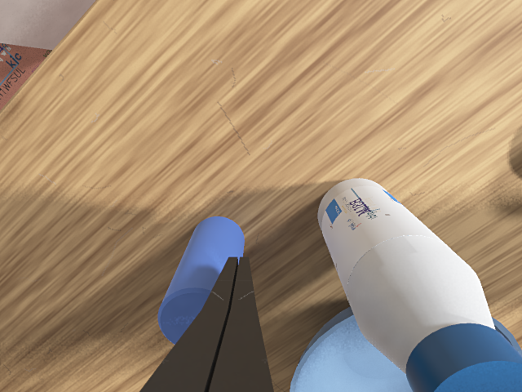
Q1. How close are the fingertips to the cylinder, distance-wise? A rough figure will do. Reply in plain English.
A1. That's about 2 centimeters.

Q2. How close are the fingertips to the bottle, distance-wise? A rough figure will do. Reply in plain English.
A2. That's about 7 centimeters.

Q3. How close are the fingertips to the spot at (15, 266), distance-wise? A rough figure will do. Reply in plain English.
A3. That's about 17 centimeters.

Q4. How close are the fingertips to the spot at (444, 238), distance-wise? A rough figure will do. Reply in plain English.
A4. That's about 14 centimeters.

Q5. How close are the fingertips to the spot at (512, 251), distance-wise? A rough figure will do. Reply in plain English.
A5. That's about 19 centimeters.

